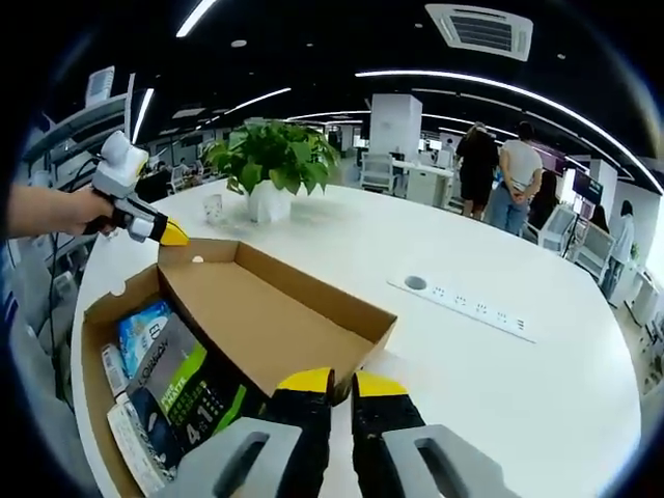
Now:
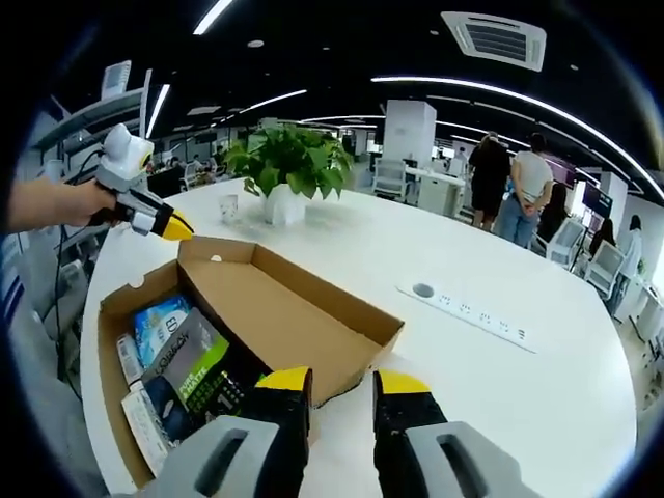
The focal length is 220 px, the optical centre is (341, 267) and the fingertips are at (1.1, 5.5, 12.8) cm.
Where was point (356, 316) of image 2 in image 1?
[346, 313]
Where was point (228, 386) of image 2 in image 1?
[208, 397]
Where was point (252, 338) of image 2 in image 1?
[232, 343]
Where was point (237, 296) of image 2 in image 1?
[217, 298]
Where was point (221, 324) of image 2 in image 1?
[199, 330]
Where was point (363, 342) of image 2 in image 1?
[353, 340]
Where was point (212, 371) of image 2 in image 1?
[191, 381]
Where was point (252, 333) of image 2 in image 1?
[233, 337]
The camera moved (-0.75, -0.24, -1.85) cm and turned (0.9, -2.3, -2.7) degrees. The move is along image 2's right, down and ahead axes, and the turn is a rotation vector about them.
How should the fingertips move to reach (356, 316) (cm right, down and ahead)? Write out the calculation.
Same point in image 1: (346, 313)
Lens distortion: small
Without the rotation = (346, 313) rotated by (-0.9, 2.3, 2.7) degrees = (353, 317)
Parallax in x = 353 - 356 = -3 px, too small to triangulate
Depth by eye: about 27.8 cm
Right of the camera: about 2.0 cm
Down from the camera: about 6.4 cm
Offset = (right, down, depth) - fingertips = (2.0, 6.4, 27.8) - (1.1, 5.5, 12.8) = (0.9, 0.9, 15.0) cm
Is that point where the fingertips would close? no
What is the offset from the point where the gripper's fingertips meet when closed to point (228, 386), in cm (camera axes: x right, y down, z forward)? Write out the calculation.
Same point in image 1: (208, 397)
Lens distortion: too large to triangulate
Depth by eye: about 13.8 cm
Right of the camera: about -8.9 cm
Down from the camera: about 9.4 cm
Offset = (right, down, depth) - fingertips = (-8.9, 9.4, 13.8) - (1.1, 5.5, 12.8) = (-10.0, 3.9, 1.0) cm
Is that point where the fingertips would close? no
